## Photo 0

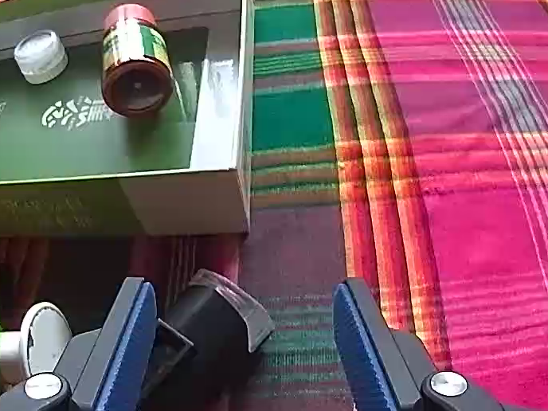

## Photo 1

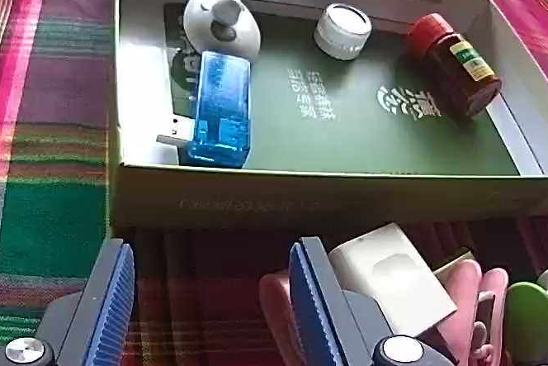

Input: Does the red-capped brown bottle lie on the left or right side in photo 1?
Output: right
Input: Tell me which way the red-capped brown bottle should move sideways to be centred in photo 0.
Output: right
